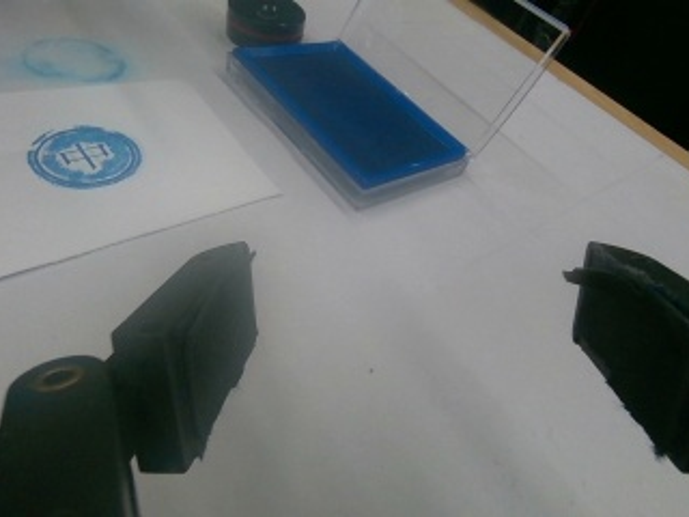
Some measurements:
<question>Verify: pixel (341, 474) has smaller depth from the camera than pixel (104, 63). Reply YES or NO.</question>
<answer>YES.</answer>
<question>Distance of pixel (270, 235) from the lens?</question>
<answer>215 mm.</answer>
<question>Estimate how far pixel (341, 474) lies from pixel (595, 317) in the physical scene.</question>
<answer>100 mm.</answer>
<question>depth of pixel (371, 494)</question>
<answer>150 mm.</answer>
